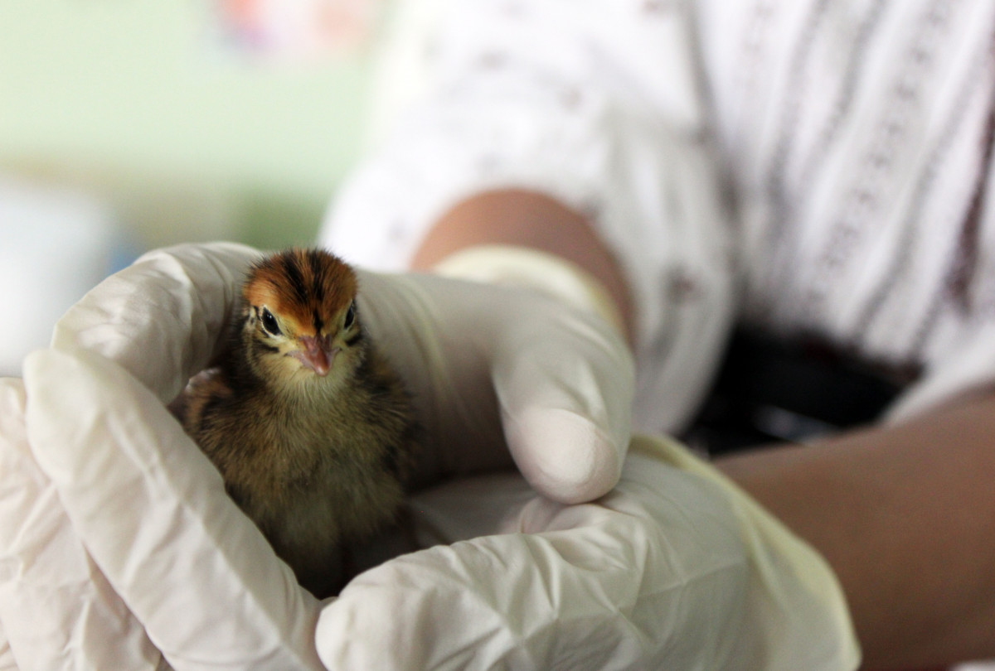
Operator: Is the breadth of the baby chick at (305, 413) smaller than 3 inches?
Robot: Yep
